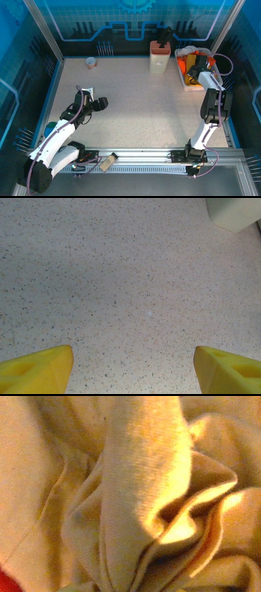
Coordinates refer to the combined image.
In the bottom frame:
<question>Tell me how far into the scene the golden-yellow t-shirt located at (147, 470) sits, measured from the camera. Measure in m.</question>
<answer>0.063</answer>
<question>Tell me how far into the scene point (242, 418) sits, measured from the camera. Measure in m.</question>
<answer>0.114</answer>
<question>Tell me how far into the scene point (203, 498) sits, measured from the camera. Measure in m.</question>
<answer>0.085</answer>
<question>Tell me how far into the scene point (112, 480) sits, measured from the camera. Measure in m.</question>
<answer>0.066</answer>
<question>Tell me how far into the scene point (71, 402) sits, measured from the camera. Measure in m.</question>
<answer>0.119</answer>
